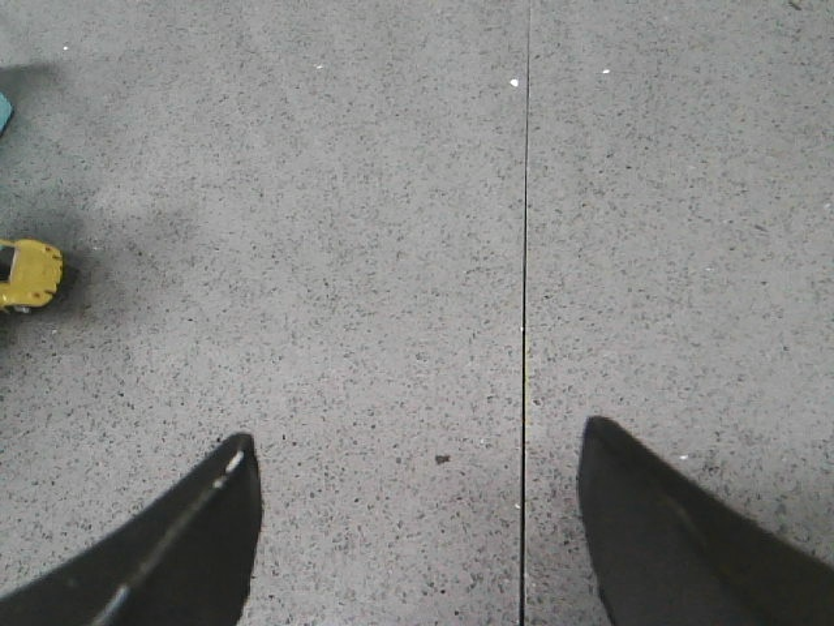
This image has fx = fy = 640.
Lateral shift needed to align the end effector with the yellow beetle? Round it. My estimate is 24 centimetres to the left.
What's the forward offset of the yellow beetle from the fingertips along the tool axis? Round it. Roughly 29 centimetres ahead of the tips.
